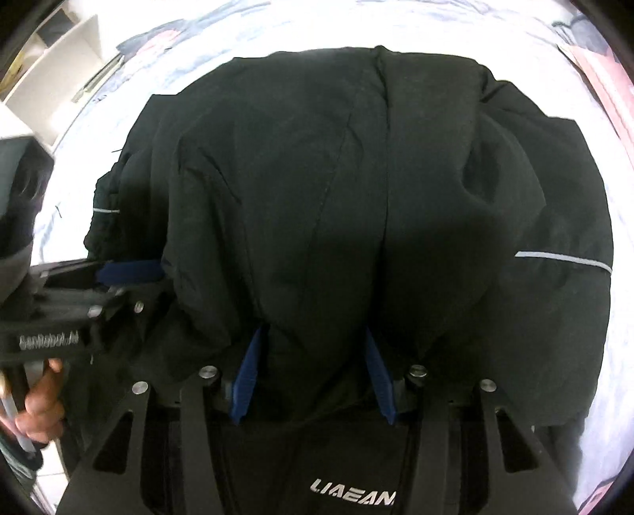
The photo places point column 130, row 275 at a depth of 13.5 centimeters.
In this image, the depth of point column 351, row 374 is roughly 10.4 centimeters.
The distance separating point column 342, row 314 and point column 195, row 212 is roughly 8.3 centimeters.
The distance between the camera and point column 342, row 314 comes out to 10.3 centimeters.
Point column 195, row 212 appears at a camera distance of 10.6 centimeters.
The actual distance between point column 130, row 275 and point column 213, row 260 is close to 8.7 centimeters.
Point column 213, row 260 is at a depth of 10.8 centimeters.
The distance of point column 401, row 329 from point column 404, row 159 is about 7.5 centimeters.
